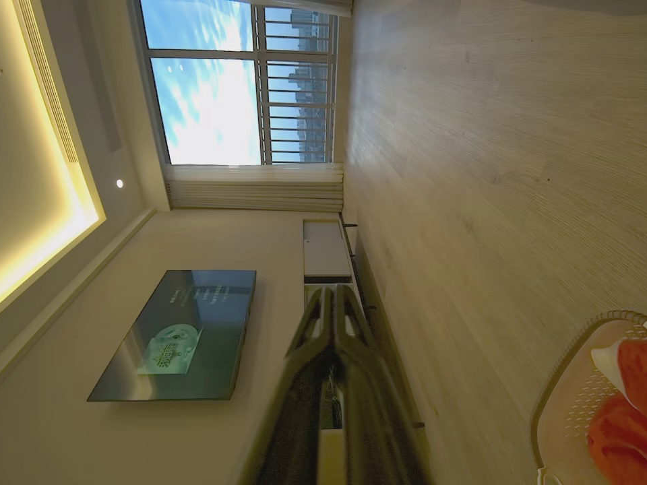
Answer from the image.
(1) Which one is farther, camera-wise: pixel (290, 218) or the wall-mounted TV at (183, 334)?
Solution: Pixel (290, 218).
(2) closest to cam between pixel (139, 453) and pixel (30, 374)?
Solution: Pixel (139, 453).
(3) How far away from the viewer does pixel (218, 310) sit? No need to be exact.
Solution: About 2.3m.
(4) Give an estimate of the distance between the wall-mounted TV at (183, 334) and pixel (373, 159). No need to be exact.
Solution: About 1.7m.
